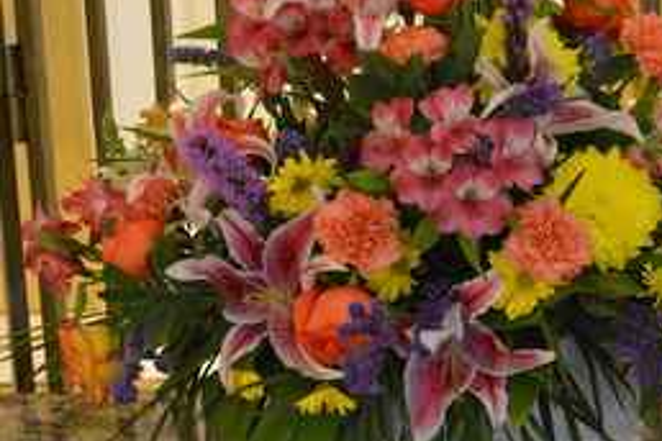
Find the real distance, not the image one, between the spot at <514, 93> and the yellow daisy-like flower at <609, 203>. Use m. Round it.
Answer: 0.1 metres
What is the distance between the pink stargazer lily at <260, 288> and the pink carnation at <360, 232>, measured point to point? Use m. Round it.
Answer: 0.1 metres
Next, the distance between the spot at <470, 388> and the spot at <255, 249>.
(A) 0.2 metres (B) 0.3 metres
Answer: (A) 0.2 metres
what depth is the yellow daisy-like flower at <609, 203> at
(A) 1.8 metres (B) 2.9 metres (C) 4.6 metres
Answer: (A) 1.8 metres
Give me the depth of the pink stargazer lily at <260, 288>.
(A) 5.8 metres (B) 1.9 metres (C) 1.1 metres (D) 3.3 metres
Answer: (B) 1.9 metres
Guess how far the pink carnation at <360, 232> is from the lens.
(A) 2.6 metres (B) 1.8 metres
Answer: (B) 1.8 metres
